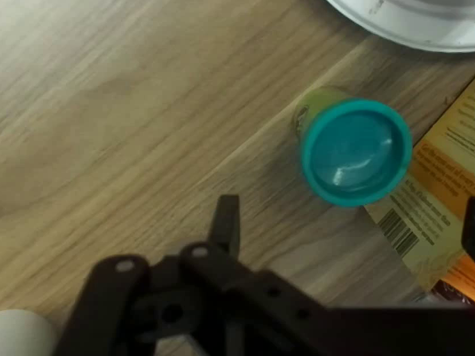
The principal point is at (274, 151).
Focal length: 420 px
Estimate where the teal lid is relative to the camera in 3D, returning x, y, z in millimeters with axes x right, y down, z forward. (37, -5, 186)
